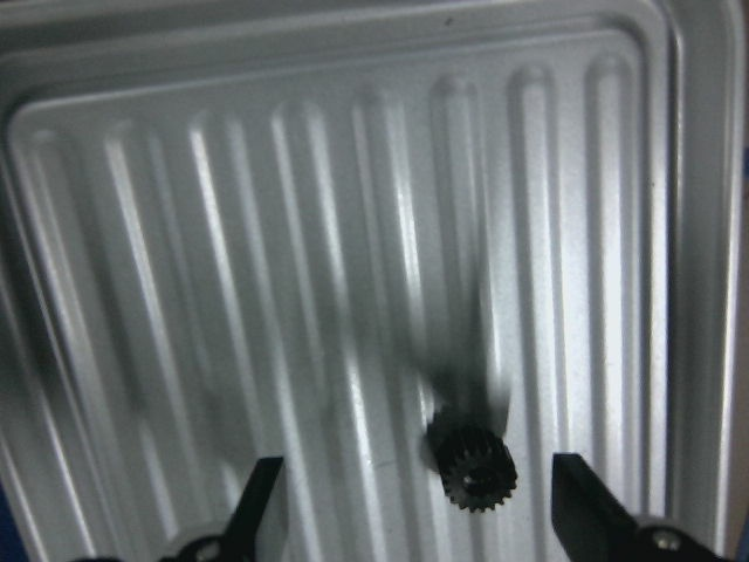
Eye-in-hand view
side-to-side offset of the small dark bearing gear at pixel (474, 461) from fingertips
For the small dark bearing gear at pixel (474, 461): 1.5 centimetres to the right.
